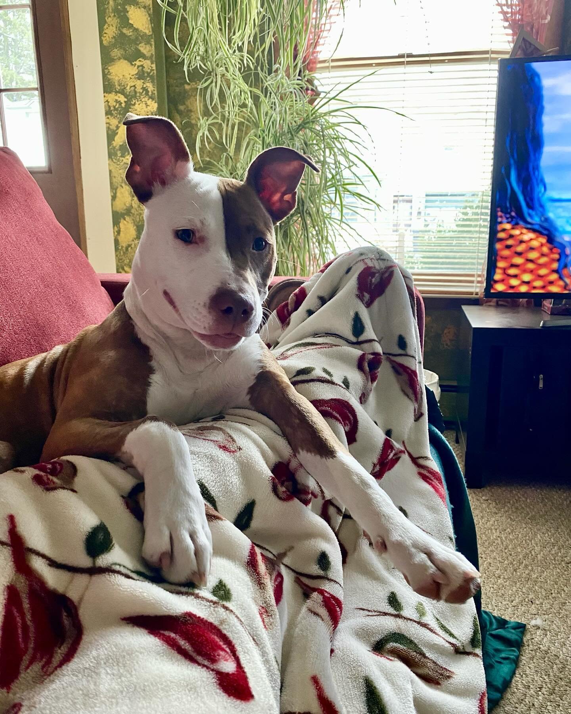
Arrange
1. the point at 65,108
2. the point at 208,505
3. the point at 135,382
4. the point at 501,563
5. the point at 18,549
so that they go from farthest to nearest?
the point at 65,108 → the point at 501,563 → the point at 135,382 → the point at 208,505 → the point at 18,549

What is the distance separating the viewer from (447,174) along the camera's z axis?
268 centimetres

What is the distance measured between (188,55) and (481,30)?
1288mm

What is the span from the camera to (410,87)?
8.61ft

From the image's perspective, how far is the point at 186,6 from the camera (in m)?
2.37

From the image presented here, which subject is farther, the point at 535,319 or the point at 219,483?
the point at 535,319

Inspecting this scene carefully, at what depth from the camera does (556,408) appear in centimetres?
210

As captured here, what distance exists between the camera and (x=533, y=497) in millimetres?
2021

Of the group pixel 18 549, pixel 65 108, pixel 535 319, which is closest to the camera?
pixel 18 549

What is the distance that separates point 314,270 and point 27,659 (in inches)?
82.8

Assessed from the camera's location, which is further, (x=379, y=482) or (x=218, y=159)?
(x=218, y=159)

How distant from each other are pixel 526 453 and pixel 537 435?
0.09 meters

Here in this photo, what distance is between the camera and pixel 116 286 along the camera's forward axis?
5.65 feet

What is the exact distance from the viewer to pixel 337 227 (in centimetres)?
261

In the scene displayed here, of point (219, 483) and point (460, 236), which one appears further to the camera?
point (460, 236)

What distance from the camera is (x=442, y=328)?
2.80m

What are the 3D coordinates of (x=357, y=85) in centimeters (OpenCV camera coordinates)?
(34, -126, 264)

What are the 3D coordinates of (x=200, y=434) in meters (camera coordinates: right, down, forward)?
(-0.12, 0.11, 0.77)

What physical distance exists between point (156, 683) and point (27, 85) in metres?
2.88

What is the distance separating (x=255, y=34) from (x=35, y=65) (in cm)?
102

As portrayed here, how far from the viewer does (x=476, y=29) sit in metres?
2.51

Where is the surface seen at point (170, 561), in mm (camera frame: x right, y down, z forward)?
(-108, 193, 537)

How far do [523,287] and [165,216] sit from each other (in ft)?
5.40
